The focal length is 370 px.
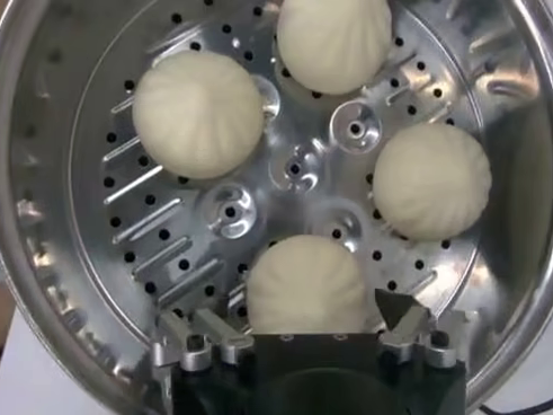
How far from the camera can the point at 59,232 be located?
0.676 ft

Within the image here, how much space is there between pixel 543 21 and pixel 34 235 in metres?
0.289

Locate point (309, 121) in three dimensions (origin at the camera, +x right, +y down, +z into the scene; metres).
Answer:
(0.022, -0.057, 0.247)

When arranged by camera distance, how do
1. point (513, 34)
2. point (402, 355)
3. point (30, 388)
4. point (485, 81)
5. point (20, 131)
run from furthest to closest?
point (30, 388)
point (485, 81)
point (513, 34)
point (20, 131)
point (402, 355)

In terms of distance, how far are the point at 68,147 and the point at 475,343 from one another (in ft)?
0.853

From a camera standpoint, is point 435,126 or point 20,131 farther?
point 435,126

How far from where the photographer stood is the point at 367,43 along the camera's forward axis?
0.725 ft

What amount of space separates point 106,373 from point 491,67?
0.276m

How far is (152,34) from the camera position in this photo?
0.793ft

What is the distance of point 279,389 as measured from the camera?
128 mm

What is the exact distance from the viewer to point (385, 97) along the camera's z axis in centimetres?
25.0

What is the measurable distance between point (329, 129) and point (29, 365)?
361mm

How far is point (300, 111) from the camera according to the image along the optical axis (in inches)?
9.73

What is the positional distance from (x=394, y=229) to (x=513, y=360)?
0.098 metres

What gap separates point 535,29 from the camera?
20.4 cm

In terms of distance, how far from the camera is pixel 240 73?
21.3 centimetres

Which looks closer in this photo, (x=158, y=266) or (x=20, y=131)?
(x=20, y=131)

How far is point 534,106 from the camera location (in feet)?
0.708

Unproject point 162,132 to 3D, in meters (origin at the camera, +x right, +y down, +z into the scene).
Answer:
(-0.061, -0.040, 0.202)

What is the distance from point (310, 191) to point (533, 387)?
14.91 inches

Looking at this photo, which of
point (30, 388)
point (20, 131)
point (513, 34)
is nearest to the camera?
point (20, 131)

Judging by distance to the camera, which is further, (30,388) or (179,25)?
(30,388)

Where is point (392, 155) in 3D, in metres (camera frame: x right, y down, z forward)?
(0.072, -0.032, 0.228)
